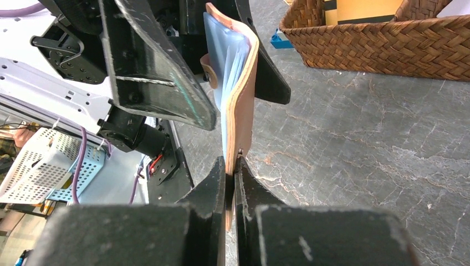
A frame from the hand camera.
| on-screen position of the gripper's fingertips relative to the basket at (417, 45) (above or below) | below |
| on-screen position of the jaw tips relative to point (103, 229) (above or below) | above |
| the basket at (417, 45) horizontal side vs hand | right |
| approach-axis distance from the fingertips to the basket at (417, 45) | 11.1 cm |
